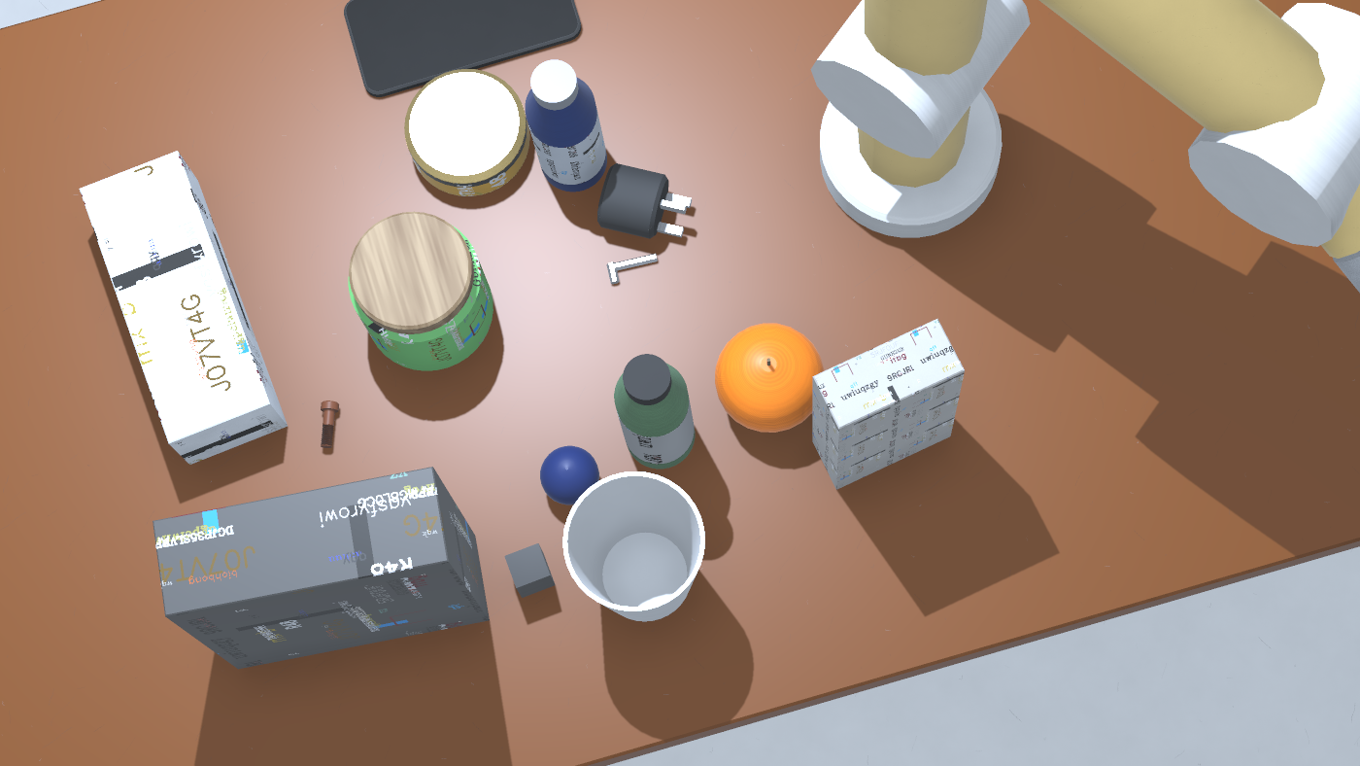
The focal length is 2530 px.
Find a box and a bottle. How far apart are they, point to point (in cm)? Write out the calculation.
Box: pixel (183, 308), depth ≈ 170.0 cm
Bottle: pixel (565, 127), depth ≈ 166.6 cm
Gap across the image ≈ 28.5 cm
Depth gap = 170.0 − 166.6 = 3.4 cm
Straight-line distance = √(gap across the image² + depth gap²) = √(28.5² + 3.4²) = 28.7 cm
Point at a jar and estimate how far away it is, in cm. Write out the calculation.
Pixel: (420, 291)
Edges: (359, 316), (480, 266)
Size in the image = √((480 − 359)² + (316 − 266)²) = 131 px
Physical size ≈ 8.5 cm
Distance from the camera = focal length × physical size / size in the image = 2530 × 8.5 / 131 = 164.2 cm
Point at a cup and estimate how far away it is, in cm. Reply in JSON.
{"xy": [634, 544], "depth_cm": 169.9}
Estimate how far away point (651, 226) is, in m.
1.731
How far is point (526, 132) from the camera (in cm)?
175.8
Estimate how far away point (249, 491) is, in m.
1.727
